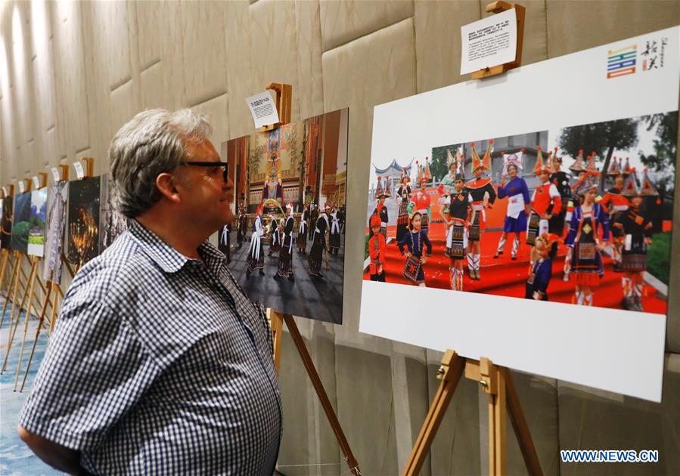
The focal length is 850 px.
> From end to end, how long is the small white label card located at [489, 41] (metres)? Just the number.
0.20
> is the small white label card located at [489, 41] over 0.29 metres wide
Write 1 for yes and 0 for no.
0
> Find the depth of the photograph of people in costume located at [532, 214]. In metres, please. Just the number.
2.19
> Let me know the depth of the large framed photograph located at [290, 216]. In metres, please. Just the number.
3.00
